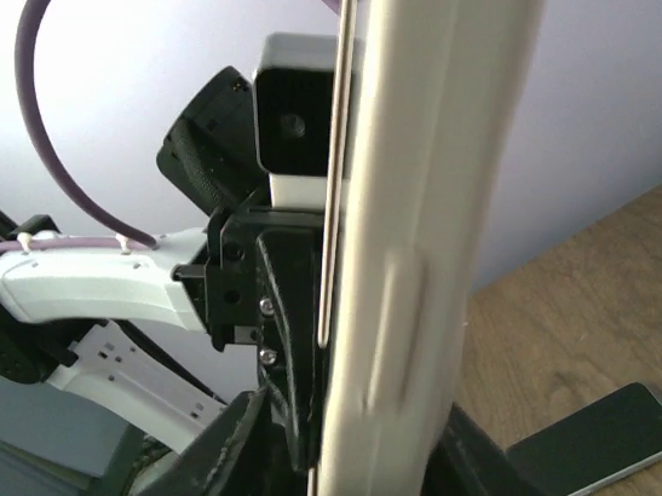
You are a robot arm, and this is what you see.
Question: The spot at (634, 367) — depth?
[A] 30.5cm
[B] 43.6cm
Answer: B

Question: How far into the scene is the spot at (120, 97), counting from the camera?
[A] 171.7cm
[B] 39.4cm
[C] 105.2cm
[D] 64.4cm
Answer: D

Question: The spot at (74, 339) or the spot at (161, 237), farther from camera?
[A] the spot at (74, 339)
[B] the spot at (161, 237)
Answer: A

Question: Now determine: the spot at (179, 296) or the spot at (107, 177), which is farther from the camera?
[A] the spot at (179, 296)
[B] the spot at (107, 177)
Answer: B

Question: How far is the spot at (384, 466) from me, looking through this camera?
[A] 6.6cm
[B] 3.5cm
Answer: A

